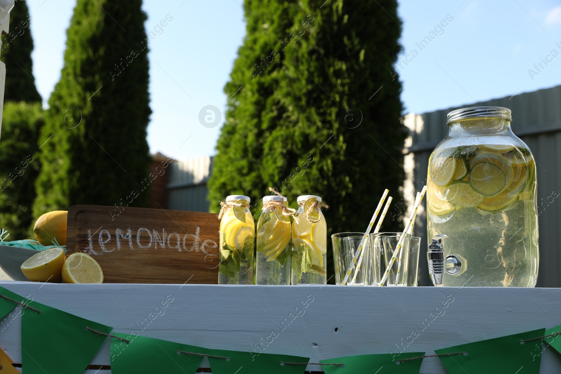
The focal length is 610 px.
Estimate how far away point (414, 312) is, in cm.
90.2
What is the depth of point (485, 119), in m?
1.039
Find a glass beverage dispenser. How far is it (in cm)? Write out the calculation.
Location: (482, 204)
Edge pixels: (479, 106), (486, 285)
Size in the image = √((486 - 479)² + (285 - 106)²) = 179 px
Real size ≈ 28.7 cm
Distance = focal length · real size / size in the image = 610 · 28.7 / 179 = 97.8 cm
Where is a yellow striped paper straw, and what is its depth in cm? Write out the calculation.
Location: (402, 238)
Edge pixels: (381, 285), (426, 185)
Size in the image = √((426 - 381)² + (285 - 185)²) = 110 px
Real size ≈ 17.9 cm
Distance = focal length · real size / size in the image = 610 · 17.9 / 110 = 99.3 cm
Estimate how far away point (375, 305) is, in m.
0.906
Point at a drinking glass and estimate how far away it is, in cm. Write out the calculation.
Location: (385, 256)
Edge pixels: (387, 284), (391, 232)
Size in the image = √((391 - 387)² + (284 - 232)²) = 52 px
Real size ≈ 8.7 cm
Distance = focal length · real size / size in the image = 610 · 8.7 / 52 = 102.1 cm
